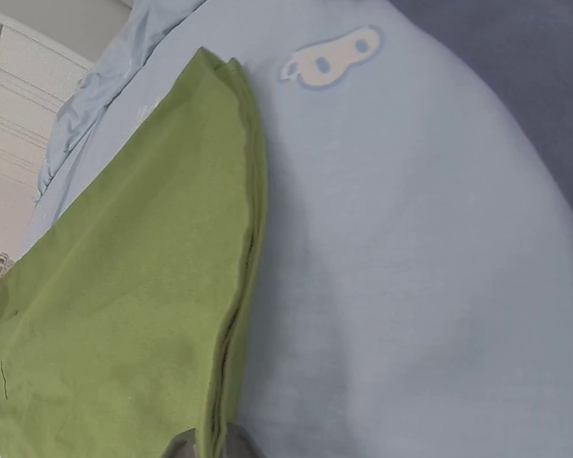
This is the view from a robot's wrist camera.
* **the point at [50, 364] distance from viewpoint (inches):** 5.3
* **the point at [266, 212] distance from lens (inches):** 4.3
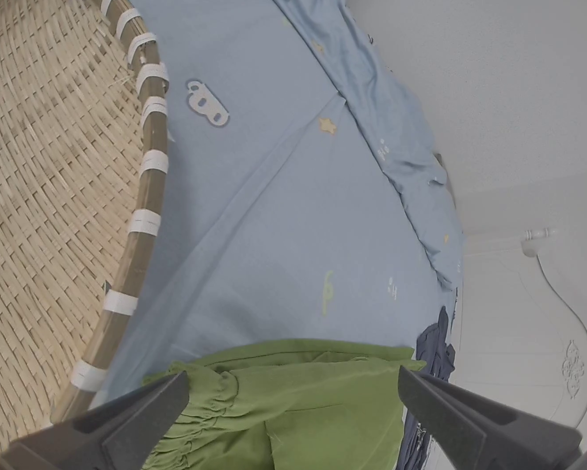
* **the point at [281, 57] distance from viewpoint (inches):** 11.2
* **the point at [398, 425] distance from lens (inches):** 13.4
